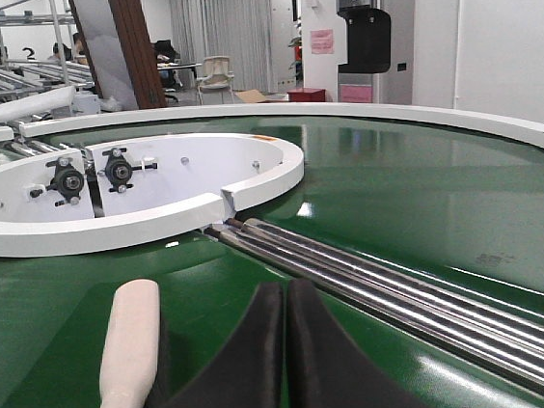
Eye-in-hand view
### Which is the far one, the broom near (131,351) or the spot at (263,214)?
the spot at (263,214)

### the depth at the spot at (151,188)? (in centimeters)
117.7 centimetres

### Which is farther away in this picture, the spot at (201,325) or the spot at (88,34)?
the spot at (88,34)

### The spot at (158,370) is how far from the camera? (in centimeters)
32.3 centimetres

